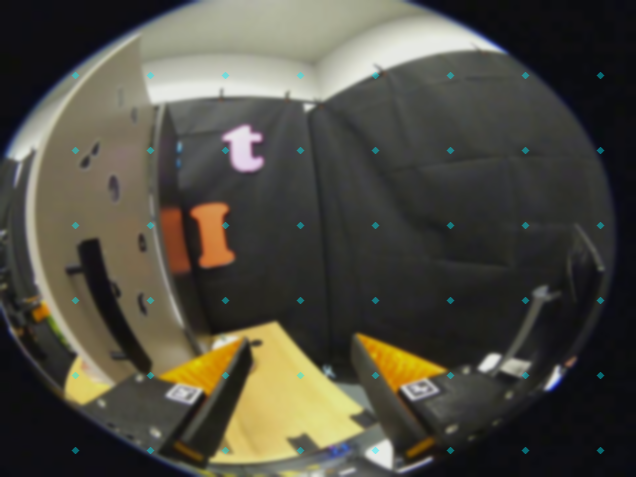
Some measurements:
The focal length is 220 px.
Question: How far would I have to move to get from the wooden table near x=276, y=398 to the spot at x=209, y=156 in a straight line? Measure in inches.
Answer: 17.2 inches

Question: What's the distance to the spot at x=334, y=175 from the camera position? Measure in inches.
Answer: 16.4 inches

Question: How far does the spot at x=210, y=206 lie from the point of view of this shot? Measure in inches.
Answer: 13.0 inches

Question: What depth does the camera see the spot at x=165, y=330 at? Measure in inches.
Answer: 4.5 inches

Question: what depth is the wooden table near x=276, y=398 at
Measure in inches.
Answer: 7.0 inches

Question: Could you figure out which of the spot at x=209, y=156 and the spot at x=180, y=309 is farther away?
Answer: The spot at x=209, y=156

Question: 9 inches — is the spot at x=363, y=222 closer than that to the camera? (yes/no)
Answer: No

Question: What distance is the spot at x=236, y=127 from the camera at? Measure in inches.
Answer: 13.5 inches

